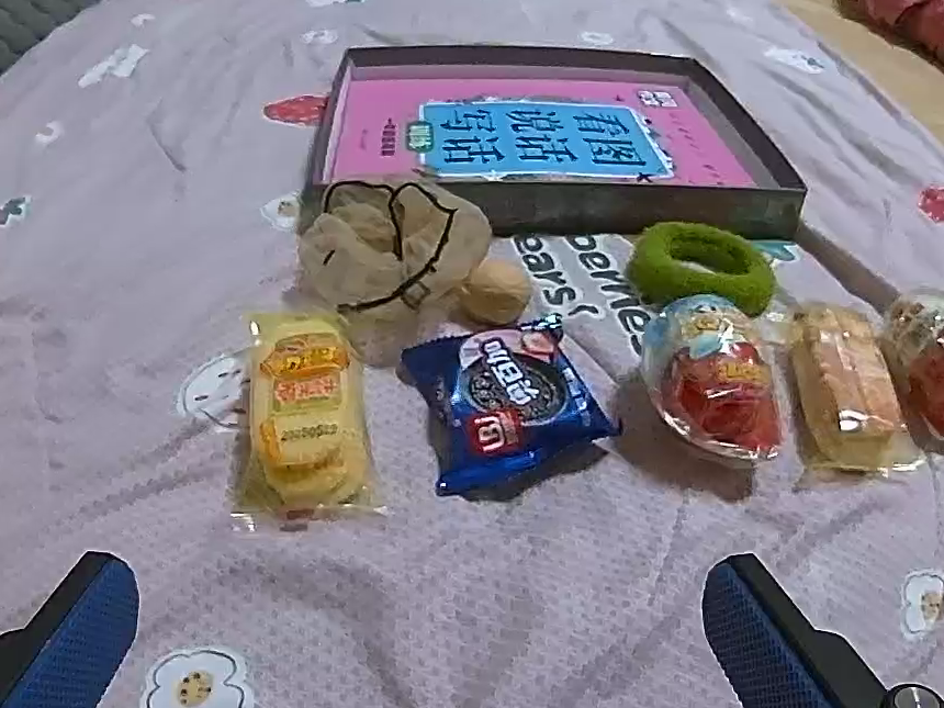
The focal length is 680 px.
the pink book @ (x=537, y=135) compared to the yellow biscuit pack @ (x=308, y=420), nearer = yellow biscuit pack
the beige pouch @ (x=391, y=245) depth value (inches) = 12.8
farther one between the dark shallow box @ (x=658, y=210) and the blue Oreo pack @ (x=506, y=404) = dark shallow box
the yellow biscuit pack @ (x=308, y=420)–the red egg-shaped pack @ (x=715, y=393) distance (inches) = 5.8
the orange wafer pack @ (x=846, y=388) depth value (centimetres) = 24.3
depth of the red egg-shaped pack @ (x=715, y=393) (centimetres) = 23.1
